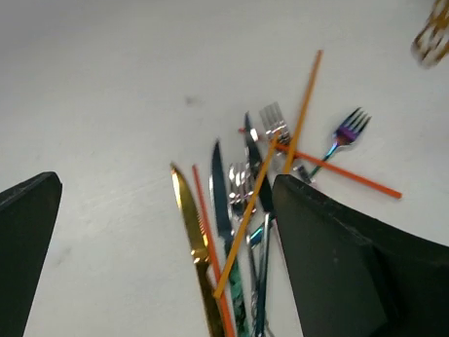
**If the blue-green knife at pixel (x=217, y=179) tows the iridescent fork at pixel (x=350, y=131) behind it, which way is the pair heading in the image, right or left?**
left

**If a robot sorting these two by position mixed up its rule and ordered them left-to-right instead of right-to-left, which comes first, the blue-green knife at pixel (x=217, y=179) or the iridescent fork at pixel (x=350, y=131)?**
the blue-green knife

